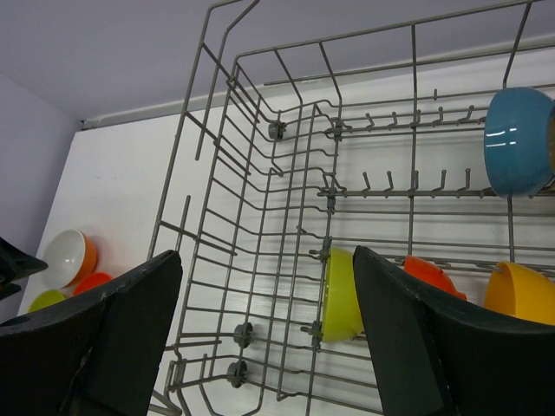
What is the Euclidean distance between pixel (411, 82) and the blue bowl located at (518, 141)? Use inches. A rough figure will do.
10 inches
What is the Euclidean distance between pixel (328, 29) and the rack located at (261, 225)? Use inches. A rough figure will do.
12 inches
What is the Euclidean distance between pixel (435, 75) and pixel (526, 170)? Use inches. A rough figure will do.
10 inches
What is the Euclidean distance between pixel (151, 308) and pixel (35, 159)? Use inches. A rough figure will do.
33 inches
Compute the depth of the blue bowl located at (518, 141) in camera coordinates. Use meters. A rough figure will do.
0.30 meters
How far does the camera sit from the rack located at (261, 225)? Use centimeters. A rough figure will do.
53 centimeters
